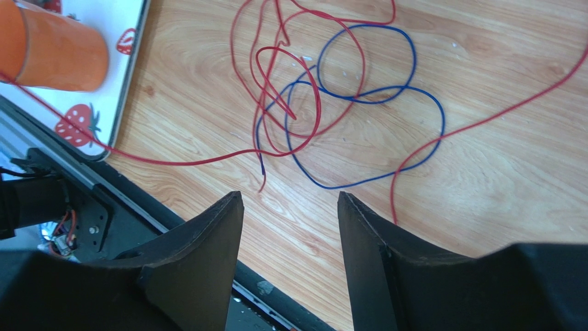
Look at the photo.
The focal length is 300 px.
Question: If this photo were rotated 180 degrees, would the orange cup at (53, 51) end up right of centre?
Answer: yes

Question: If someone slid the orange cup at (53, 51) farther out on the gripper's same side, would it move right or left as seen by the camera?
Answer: left

